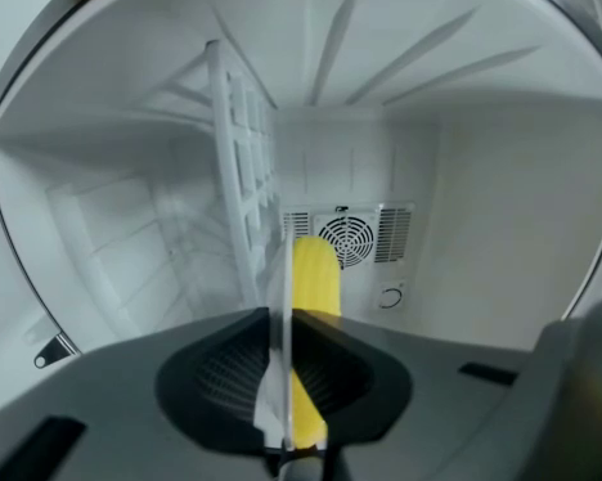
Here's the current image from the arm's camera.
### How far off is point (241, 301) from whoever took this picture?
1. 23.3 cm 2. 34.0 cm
2.

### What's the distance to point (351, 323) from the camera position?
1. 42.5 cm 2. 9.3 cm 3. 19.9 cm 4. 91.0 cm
2.

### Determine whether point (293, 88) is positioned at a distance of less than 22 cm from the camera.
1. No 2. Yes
2.

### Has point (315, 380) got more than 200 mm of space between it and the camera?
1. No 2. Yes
1.

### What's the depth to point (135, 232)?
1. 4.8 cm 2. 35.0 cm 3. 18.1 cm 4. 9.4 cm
3.

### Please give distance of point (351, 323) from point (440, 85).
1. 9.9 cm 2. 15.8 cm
2.

